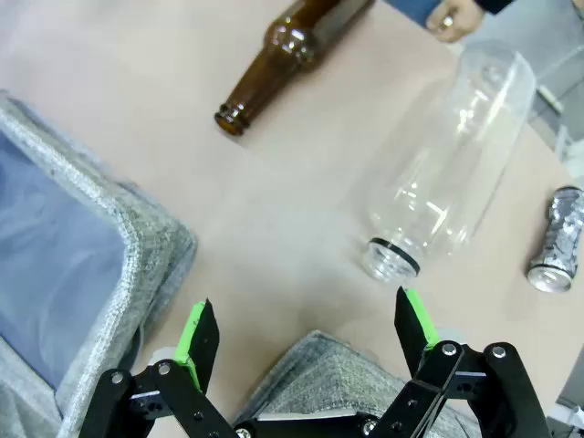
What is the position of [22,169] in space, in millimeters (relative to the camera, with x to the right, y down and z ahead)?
(-238, -50, 223)

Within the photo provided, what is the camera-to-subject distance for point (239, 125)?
23.2cm

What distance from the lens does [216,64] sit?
0.262 m

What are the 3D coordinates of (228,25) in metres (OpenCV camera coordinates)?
(-0.059, -0.186, 0.267)

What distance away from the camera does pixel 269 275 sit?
0.251 m

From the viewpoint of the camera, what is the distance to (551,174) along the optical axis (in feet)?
0.980

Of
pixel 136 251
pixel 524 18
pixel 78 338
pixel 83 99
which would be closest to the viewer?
pixel 136 251

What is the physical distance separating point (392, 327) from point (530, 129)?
275 mm

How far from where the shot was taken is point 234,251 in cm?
24.9

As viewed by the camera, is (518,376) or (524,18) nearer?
(518,376)

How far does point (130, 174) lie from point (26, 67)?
0.633 ft

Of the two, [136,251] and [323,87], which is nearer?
[136,251]

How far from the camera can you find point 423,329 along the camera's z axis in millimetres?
109

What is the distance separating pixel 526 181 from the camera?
11.47 inches

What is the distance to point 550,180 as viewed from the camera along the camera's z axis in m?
0.298

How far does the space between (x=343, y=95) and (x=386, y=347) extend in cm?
21.7

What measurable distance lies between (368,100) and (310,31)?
0.082m

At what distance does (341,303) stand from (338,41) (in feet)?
0.773

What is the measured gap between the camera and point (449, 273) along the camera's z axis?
269 millimetres

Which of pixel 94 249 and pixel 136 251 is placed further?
pixel 94 249

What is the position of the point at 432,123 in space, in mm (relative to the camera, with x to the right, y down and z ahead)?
(131, -94, 282)

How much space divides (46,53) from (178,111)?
18.1cm

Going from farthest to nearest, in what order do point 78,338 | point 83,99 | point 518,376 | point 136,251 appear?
1. point 83,99
2. point 78,338
3. point 136,251
4. point 518,376
